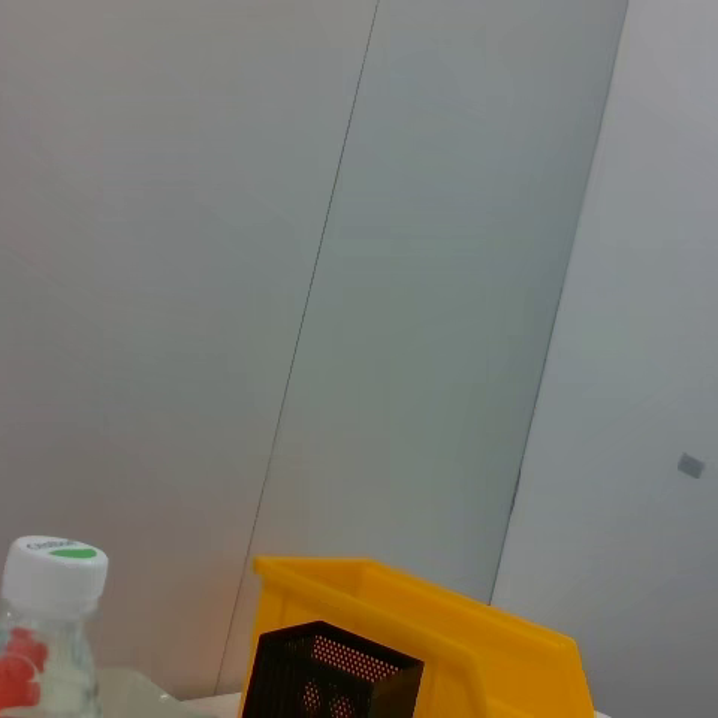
A gripper closing on the bottle cap needs an opening of about 31 mm.
Measured from the camera, the bottle cap is 283 mm away.
